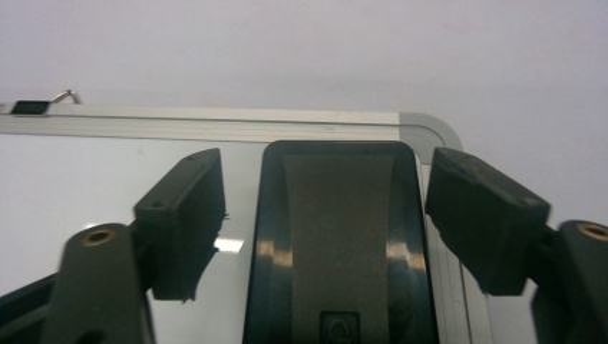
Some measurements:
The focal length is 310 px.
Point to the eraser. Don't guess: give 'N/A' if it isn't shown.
(337, 242)
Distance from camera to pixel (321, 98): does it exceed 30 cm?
nope
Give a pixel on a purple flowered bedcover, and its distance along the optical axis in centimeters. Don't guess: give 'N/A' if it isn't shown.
N/A
